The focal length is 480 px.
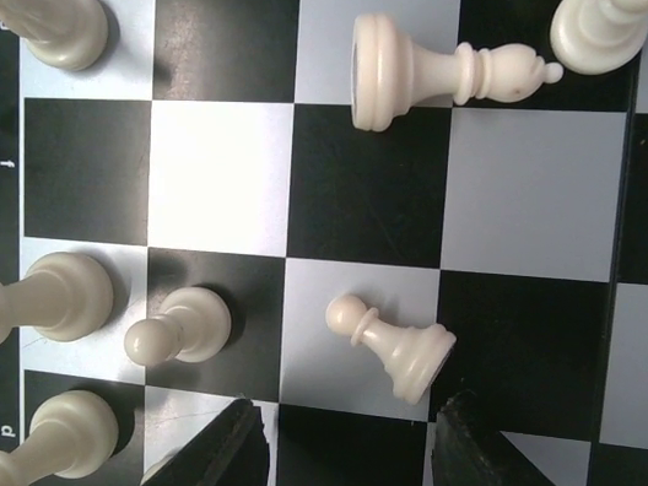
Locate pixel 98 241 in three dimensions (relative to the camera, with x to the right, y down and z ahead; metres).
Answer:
(-0.050, 0.000, 0.110)

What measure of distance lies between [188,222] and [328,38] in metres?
0.048

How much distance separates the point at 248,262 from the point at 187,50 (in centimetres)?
4.6

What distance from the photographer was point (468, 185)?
0.093 metres

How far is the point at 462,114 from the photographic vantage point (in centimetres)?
9.2

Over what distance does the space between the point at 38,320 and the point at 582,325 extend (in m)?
0.106

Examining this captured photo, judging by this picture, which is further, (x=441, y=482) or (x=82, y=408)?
(x=82, y=408)

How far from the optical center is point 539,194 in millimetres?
90

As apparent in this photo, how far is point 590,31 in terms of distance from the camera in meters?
0.080

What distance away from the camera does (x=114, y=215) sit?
10.9 cm

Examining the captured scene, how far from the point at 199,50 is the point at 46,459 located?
8.9cm

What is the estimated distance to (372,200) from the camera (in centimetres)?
9.7

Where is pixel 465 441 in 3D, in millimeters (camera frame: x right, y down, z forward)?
(21, 29, 69)

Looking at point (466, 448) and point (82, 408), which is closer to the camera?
point (466, 448)

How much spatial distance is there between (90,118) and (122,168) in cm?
1.3

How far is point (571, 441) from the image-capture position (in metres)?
0.091

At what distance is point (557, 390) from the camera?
0.091 m

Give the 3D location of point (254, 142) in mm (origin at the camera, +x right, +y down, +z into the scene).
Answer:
(-14, -21, 101)

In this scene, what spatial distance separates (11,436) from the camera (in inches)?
4.64

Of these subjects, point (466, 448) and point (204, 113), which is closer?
point (466, 448)
